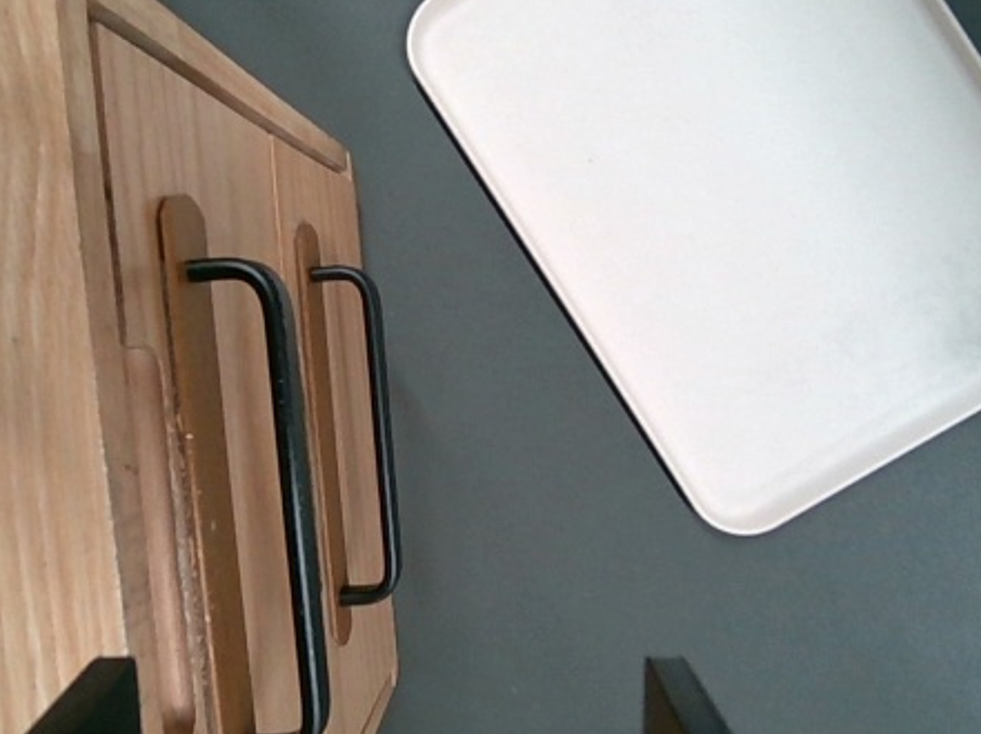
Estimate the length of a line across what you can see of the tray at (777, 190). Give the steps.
Actual span ≈ 26.9 cm
Edge pixels: (557, 293), (961, 33)
Apparent span = √((961 - 557)² + (293 - 33)²) = 480 px
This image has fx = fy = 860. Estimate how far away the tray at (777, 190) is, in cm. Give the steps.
Distance from the camera = focal length × actual span / apparent span = 860 × 26.9 / 480 = 48.2 cm
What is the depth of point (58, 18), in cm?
21.4
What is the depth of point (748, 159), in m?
0.503
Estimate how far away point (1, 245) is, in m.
0.218
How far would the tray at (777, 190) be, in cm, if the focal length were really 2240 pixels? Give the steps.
Distance from the camera = focal length × actual span / apparent span = 2240 × 26.9 / 480 = 125.5 cm
